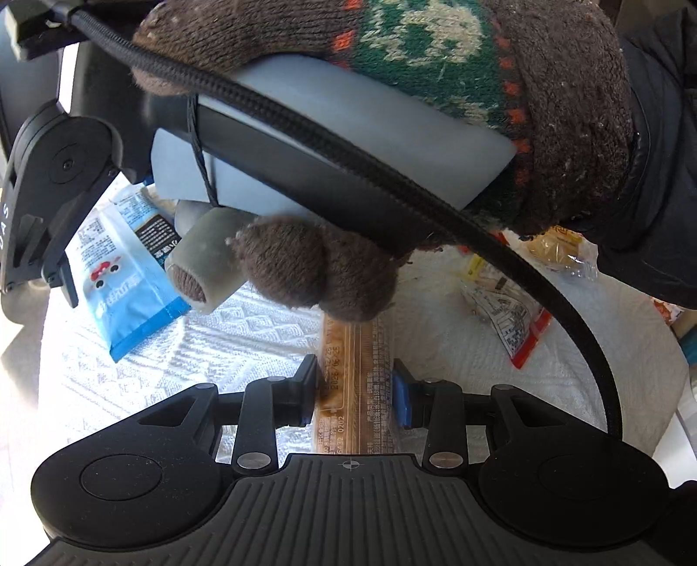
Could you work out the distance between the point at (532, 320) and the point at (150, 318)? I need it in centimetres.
23.8cm.
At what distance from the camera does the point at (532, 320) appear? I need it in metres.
0.195m.
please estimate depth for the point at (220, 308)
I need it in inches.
7.0in.
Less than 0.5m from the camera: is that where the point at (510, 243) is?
Yes.
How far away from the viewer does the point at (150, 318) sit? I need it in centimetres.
15.8cm.
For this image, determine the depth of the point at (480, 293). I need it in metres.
0.196m.
